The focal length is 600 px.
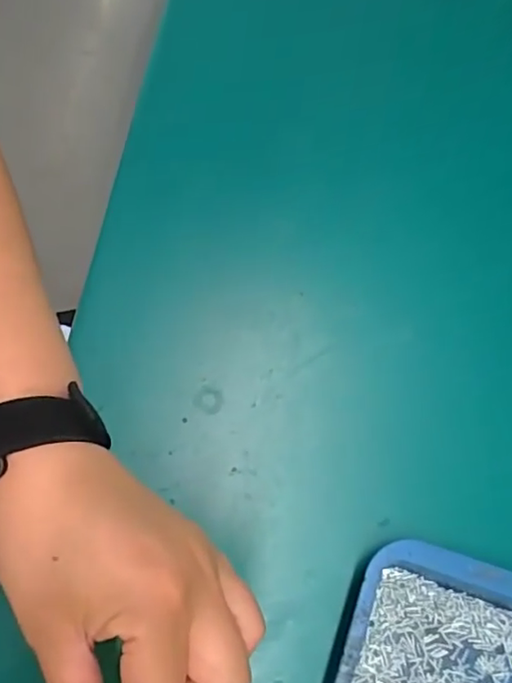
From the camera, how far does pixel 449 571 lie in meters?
0.298

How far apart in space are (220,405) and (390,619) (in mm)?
142

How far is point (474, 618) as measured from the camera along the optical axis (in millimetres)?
306

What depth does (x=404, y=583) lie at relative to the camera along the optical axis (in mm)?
305

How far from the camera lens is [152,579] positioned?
0.196 m

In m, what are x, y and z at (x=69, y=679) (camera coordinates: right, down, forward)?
(-0.069, 0.125, 0.205)

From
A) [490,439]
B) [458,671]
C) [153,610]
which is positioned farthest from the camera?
[490,439]

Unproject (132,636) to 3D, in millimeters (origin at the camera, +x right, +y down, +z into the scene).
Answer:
(-41, 99, 190)

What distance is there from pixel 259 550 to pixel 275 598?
0.026 m

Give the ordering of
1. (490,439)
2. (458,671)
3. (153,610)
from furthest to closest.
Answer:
(490,439), (458,671), (153,610)

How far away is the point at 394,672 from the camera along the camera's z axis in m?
0.293

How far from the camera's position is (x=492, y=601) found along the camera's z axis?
12.19 inches

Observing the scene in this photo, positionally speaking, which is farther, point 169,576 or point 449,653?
point 449,653

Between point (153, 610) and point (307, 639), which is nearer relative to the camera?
point (153, 610)

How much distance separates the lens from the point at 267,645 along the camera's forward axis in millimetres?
297

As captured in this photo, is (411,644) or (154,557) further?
(411,644)

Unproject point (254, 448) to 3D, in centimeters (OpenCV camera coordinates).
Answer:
(-0.2, 6.0, 33.0)

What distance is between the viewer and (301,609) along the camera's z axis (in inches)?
12.01

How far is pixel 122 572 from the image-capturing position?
0.194 m

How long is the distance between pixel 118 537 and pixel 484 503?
21.4 centimetres

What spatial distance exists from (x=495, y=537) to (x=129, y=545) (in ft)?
0.699

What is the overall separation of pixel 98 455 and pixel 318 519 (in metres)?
0.136

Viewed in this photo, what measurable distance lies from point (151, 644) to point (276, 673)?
13.0cm
